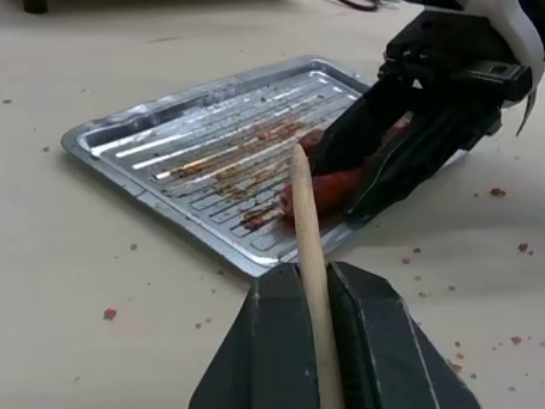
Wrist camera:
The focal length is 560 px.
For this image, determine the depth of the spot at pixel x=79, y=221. 23.0 cm
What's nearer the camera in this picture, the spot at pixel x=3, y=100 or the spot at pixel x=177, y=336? the spot at pixel x=177, y=336
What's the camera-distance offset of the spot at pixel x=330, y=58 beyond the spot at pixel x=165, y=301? 29.5 cm
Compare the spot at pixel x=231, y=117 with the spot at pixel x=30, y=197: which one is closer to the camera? the spot at pixel x=30, y=197
